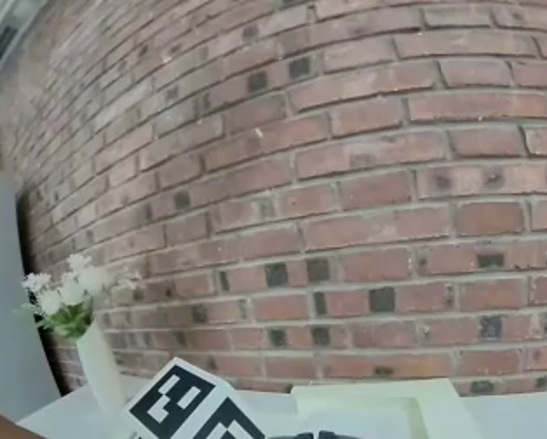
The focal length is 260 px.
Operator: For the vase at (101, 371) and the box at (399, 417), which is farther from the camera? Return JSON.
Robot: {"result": "vase"}
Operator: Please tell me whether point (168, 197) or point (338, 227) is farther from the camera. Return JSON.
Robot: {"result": "point (168, 197)"}
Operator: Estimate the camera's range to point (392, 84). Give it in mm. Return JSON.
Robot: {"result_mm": 387}
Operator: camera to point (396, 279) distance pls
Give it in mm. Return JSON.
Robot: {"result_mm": 367}
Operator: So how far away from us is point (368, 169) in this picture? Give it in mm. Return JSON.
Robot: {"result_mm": 397}
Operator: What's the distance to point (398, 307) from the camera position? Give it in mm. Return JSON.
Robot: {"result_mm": 359}
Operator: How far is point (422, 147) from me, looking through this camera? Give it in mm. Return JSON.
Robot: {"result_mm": 365}
